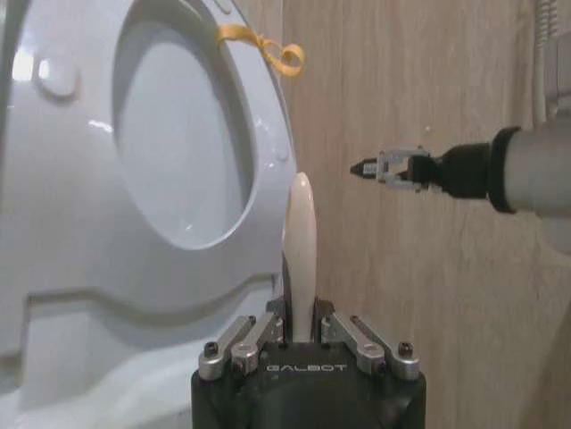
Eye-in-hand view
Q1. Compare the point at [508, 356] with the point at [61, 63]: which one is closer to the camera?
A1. The point at [61, 63]

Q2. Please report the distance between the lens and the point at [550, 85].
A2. 26.6 cm

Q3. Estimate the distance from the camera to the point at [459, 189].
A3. 34.5 cm

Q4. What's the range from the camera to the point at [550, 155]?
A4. 27.0 cm

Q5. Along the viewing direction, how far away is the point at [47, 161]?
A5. 27.6 cm

